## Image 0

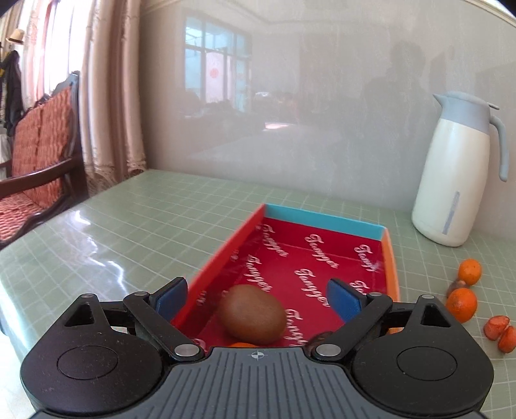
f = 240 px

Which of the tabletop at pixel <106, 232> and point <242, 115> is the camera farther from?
Point <242, 115>
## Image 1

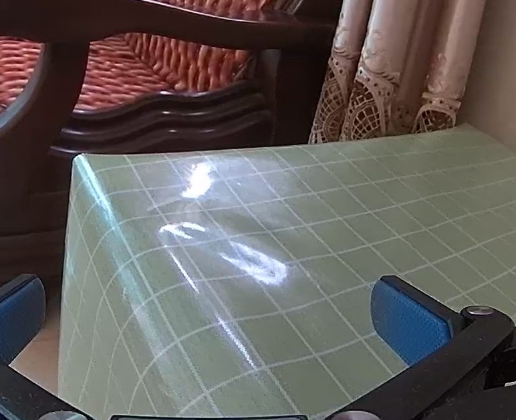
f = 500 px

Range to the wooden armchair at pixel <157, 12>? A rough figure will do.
24 inches
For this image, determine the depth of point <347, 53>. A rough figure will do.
27 inches
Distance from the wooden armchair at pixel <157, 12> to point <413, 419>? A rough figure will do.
25 inches
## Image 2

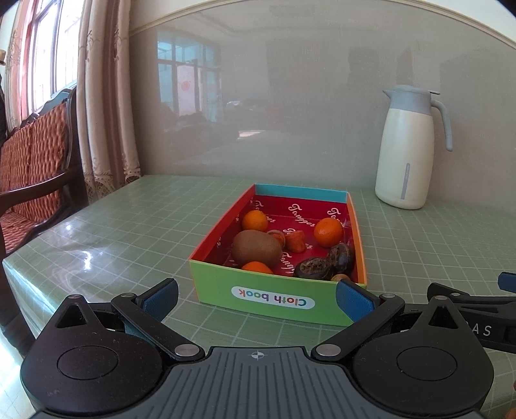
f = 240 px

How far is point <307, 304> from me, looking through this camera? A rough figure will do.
8 inches
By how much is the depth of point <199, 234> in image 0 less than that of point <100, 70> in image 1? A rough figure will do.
26 inches
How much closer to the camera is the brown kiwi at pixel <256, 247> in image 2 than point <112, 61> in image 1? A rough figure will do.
33 inches
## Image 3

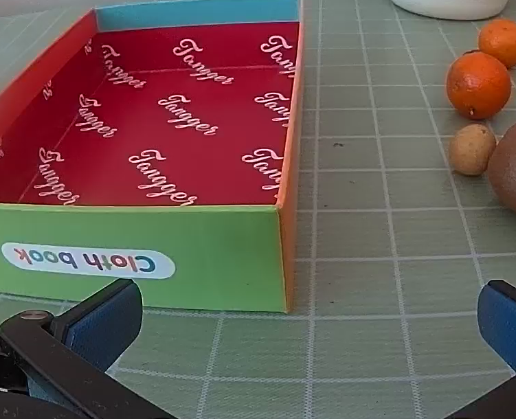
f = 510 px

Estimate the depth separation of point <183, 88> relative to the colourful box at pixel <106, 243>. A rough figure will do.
7 inches
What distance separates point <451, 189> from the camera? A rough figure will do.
10 inches
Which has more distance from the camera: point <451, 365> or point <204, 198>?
Point <204, 198>
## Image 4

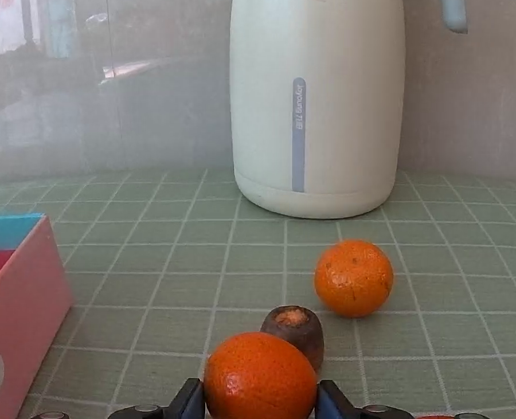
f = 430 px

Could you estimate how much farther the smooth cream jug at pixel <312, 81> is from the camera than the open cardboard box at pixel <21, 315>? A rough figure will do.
4 inches
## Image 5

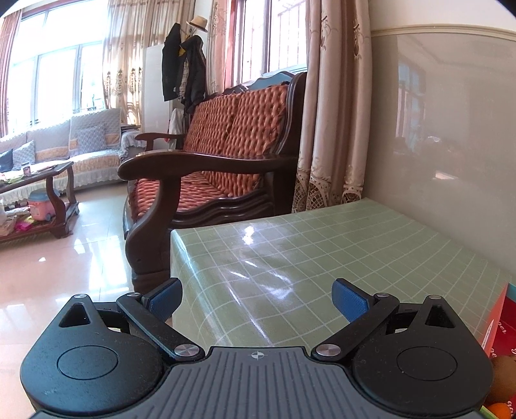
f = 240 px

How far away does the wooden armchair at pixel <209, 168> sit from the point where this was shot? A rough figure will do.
26 inches
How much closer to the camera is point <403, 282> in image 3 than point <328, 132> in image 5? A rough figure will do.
16 inches
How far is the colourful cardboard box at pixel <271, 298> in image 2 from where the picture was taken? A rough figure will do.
8 inches
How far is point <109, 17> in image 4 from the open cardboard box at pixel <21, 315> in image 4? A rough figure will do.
13 inches
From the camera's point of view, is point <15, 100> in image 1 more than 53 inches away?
Nope
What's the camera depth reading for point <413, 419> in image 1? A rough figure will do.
3 inches
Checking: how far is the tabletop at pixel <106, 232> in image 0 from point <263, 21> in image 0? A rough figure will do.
21 inches
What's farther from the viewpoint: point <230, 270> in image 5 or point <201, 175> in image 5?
Point <201, 175> in image 5
